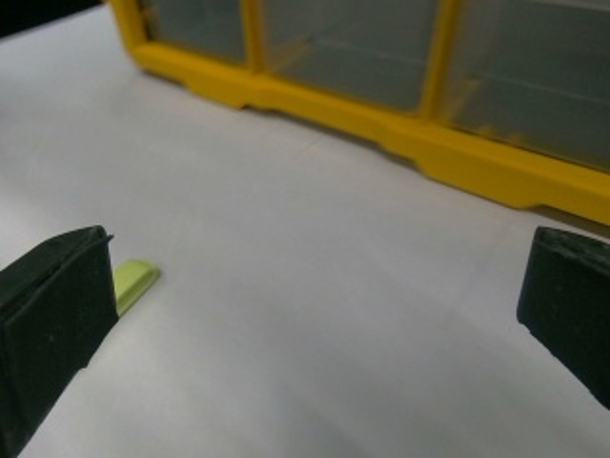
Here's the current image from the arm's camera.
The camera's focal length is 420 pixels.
lens-to-spot at pixel (180,140) distance:
0.266 m
the spot at pixel (321,275) observed depth:
0.185 m
closer one (the spot at pixel (406,233), the spot at pixel (365,312)):
The spot at pixel (365,312)
Euclidean distance the spot at pixel (321,275) to the spot at pixel (23,275):
0.132 m
the spot at pixel (117,124) distance from viewpoint:
0.282 m
camera range to the spot at pixel (23,275):
0.066 m
camera-to-spot at pixel (445,418) distance:
0.141 m
